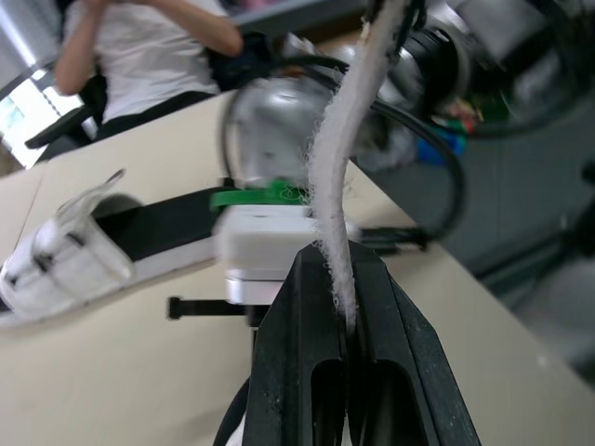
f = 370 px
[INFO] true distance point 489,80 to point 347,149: 23.3 cm
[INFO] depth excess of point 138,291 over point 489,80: 8.3 cm
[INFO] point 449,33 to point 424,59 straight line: 2.2 cm
